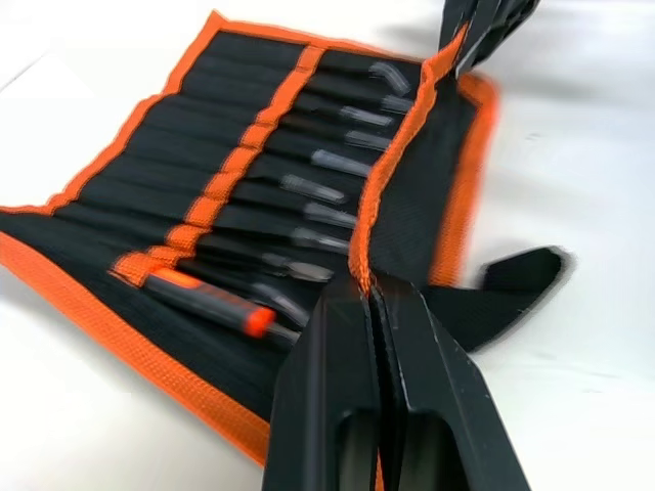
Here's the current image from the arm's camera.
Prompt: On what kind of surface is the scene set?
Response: The items are resting on a smooth, white surface.

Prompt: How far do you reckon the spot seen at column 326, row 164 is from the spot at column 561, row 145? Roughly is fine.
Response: 4 inches.

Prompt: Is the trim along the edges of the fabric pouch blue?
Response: No, the trim is orange.

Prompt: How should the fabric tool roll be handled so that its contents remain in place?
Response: It should be kept level and moved gently so that the tools do not slide out of their slots.

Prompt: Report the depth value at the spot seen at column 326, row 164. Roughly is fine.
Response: 7 inches.

